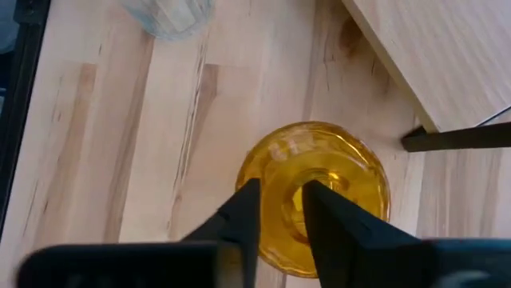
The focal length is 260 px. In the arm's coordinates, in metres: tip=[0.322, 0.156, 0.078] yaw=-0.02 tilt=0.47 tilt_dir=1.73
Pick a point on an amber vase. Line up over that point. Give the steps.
Amber vase: at (326, 152)
Where the gripper would land: (285, 188)
Offset right in the picture: about 0.016 m
Offset up in the picture: about 0.015 m
Picture right, in the arm's axes = (cos(yaw), sin(yaw)) = (cos(-0.02), sin(-0.02)) = (1.000, -0.020)
Picture up, in the arm's axes = (-sin(yaw), cos(yaw)) = (0.020, 1.000)
Move = offset right * picture right + offset up * picture up = 0.016 * (1.000, -0.020) + 0.015 * (0.020, 1.000) = (0.016, 0.015) m
Goal = tip + move = (0.322, 0.156) + (0.016, 0.015) = (0.338, 0.171) m
Distance to move = sqrt(0.016^2 + 0.015^2) = 0.022 m
Lined up before the move (within 0.02 m)? 0.022 >= 0.02, so no
